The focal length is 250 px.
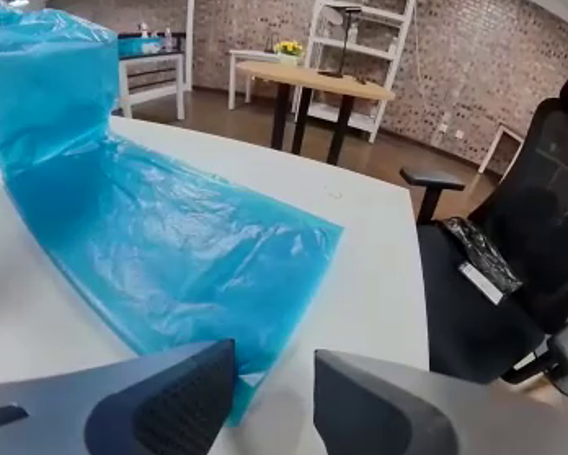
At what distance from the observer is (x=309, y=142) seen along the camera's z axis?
248.8 centimetres

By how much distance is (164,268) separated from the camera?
141 millimetres

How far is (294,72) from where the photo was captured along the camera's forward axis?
1.280 m

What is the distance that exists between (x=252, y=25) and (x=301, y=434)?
4.142 metres

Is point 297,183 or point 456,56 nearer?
point 297,183

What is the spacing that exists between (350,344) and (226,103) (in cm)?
368.8

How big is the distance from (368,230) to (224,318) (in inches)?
5.25

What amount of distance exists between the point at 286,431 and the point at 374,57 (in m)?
3.669

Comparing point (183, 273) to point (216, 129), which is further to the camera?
point (216, 129)

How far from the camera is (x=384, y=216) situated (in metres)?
0.217

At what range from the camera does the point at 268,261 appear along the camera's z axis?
0.157 meters

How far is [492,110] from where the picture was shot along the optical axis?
2472 mm

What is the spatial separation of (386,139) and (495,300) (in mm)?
2914

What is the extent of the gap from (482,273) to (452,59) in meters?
3.160

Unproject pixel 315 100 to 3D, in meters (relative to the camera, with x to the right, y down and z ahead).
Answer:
(0.463, -1.816, 3.270)

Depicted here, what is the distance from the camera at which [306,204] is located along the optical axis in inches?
8.38

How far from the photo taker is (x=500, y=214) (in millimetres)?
659

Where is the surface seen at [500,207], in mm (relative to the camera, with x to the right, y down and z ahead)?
(707, -62, 658)

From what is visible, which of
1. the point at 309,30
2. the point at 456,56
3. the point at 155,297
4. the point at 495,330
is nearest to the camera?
the point at 155,297

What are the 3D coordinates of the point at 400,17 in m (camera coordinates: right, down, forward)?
(1.187, -2.102, 1.885)

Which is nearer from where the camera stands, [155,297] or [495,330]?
[155,297]

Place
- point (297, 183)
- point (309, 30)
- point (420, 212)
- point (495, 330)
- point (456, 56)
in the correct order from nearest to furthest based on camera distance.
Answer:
point (297, 183)
point (495, 330)
point (420, 212)
point (456, 56)
point (309, 30)

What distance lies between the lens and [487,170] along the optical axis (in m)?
2.912
